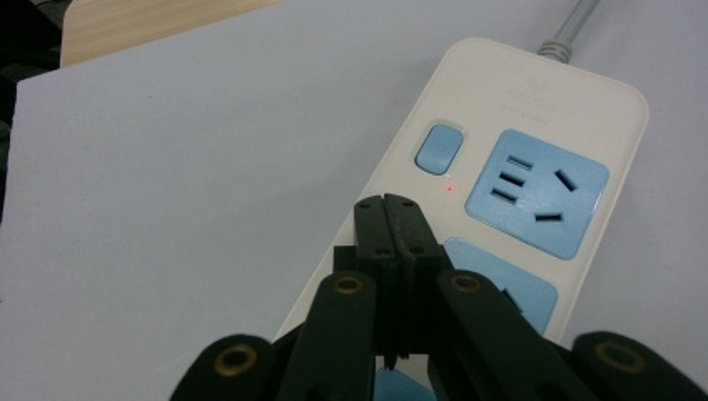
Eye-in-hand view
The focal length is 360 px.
Scanning this photo from top to bottom, which of the white power strip or the blue socket do you reach last?
=> the blue socket
Shooting from very close at one fixed distance, which of the blue socket or the blue switch would need fewer photos stitched together to cover all of it?
=> the blue switch
If the blue socket and the blue switch were each packed in a box cut exactly to size, which box would the blue switch go into, the smaller box or the bigger box?
=> the smaller box
Looking from the bottom of the picture upward, is the blue socket seen earlier than the white power strip?
=> yes
